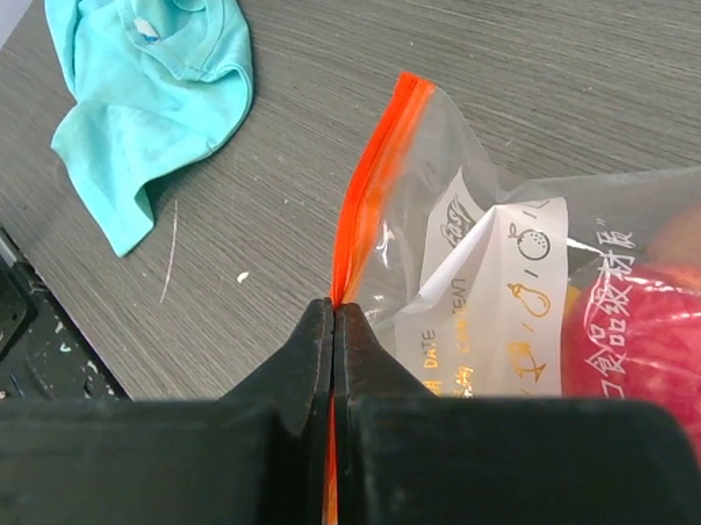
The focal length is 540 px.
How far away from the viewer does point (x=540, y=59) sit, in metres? approx. 0.300 m
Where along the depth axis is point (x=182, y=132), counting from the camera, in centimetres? approx. 40.3 cm
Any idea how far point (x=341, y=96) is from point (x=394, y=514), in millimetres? approx. 351 mm
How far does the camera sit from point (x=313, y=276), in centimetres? approx. 32.7 cm
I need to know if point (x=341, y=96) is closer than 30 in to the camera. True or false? true
